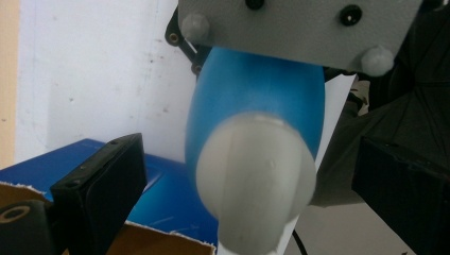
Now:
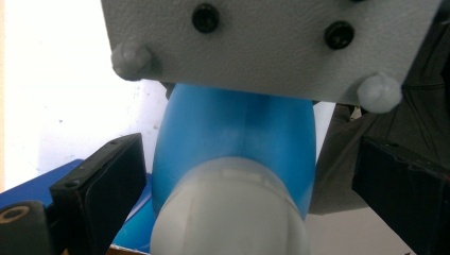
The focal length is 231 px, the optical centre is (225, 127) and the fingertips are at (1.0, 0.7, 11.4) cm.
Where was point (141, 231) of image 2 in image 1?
[154, 206]
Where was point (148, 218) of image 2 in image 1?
[160, 194]
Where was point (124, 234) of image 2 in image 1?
[133, 211]
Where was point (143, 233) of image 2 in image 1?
[156, 208]
